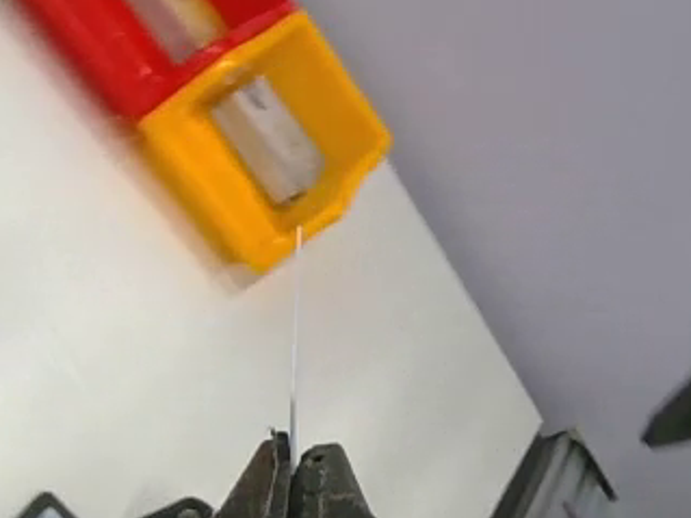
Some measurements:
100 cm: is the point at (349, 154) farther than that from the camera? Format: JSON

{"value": false}

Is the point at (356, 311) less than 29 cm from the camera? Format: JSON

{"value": false}

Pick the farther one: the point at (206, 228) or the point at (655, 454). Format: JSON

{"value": "point at (655, 454)"}

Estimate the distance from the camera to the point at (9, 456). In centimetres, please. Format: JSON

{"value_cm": 38.1}

